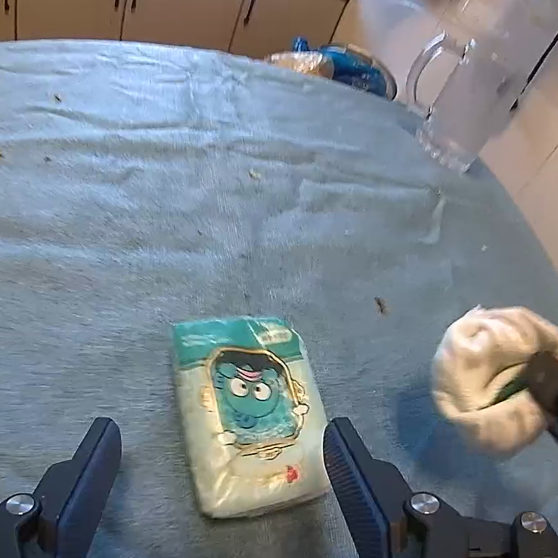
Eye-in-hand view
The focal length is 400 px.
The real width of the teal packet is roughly 5 cm.
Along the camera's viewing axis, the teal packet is 14 cm out.
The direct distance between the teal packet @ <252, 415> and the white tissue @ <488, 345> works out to 10 cm.
